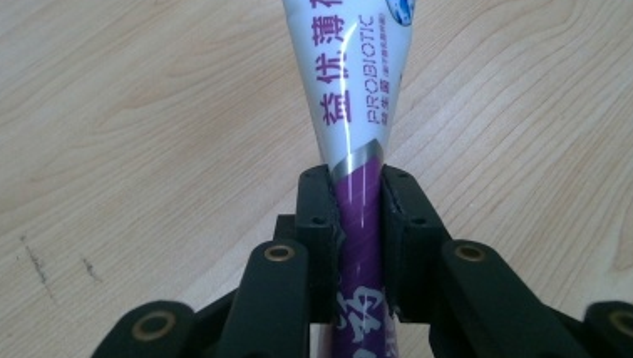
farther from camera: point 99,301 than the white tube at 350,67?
yes

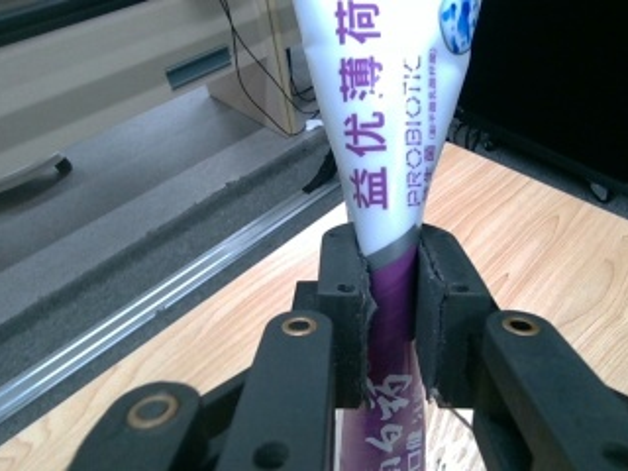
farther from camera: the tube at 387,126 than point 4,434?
no

